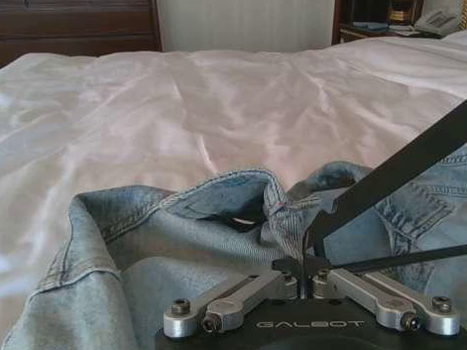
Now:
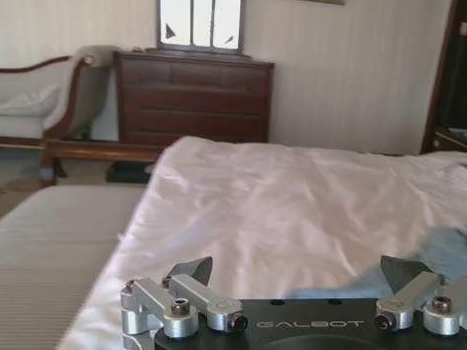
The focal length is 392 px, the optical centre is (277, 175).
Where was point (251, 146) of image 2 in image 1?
[115, 55]
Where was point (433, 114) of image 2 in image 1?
[339, 15]
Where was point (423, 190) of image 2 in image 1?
[320, 77]
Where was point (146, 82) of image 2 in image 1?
out of view
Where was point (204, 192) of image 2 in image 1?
[31, 108]
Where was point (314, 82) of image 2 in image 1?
out of view
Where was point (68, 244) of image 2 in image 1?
out of view
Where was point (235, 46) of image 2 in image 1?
out of view
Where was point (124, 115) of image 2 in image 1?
out of view
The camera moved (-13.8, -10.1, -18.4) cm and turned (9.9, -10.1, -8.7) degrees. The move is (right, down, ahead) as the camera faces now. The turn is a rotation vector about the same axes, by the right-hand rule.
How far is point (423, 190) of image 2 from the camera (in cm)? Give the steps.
In image 1: (320, 77)
Lens distortion: small
With the camera's turn undone = (320, 77) rotated by (-9.9, 10.1, 8.7) degrees = (399, 157)
Parallax in y = 157 - 190 = -33 px
Pixels from centre = 157 - 175 = -18 px
Depth = (focal length * move down - pixels from centre * move ahead) / parallax = (392 * (-10.1) - (-18) * (-18.4)) / (-33) = (-3959.2 - 331.2) / (-33) = -4290.4 / (-33) = 130.0 cm
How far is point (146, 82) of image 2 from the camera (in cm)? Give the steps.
In image 1: out of view, so can't triangulate
Depth ~ 288.0 cm
